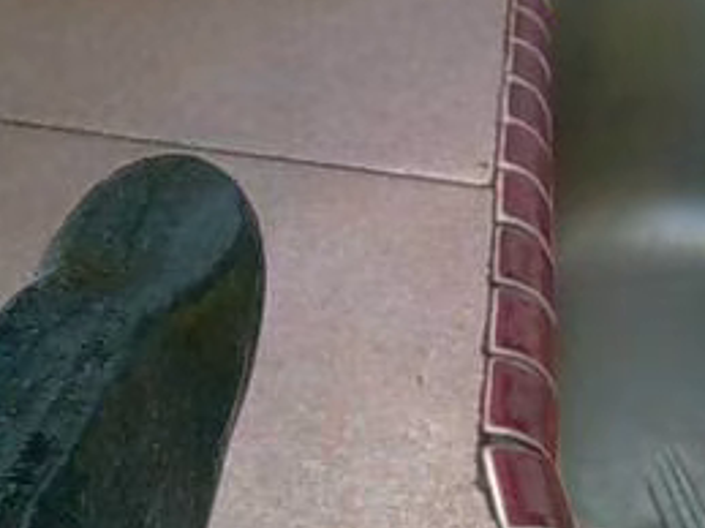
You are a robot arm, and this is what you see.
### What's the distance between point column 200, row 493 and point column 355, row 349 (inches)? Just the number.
5.2

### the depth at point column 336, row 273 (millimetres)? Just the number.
236

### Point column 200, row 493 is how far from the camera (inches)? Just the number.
3.6

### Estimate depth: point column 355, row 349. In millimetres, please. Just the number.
221

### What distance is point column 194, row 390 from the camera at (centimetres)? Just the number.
8.6

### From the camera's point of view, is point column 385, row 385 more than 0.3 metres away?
No

